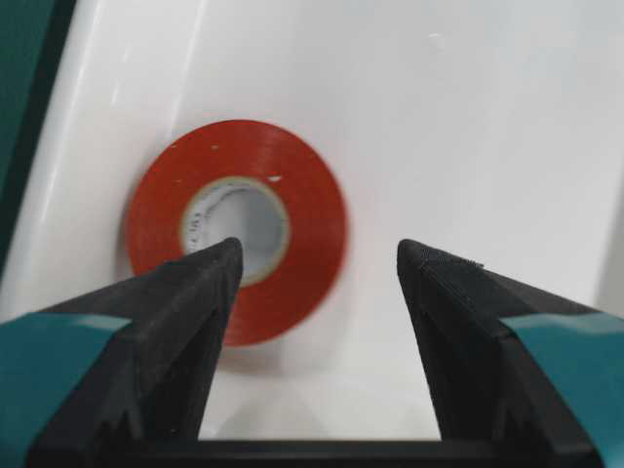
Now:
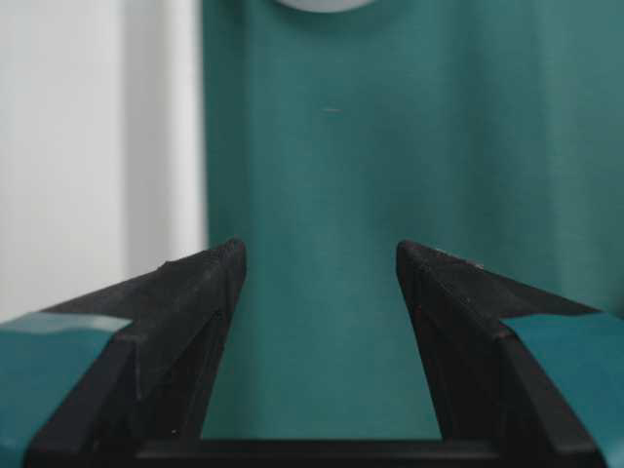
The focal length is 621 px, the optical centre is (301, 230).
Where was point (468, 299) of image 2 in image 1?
on the gripper
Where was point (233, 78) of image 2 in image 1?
out of view
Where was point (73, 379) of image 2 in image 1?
on the gripper
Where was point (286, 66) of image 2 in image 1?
out of view
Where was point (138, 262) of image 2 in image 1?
hidden
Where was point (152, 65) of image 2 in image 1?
out of view
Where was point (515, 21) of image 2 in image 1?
out of view
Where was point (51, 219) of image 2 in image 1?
[500, 255]
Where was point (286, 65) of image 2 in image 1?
out of view
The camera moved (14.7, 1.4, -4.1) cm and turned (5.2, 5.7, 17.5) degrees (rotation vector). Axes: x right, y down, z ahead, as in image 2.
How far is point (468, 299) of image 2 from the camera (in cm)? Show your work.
Same point in image 1: it moves with the camera, so can't triangulate
Depth by eye ~ 11.2 cm
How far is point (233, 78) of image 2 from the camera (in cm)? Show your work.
Same point in image 1: out of view, so can't triangulate
Depth by eye ~ 25.4 cm
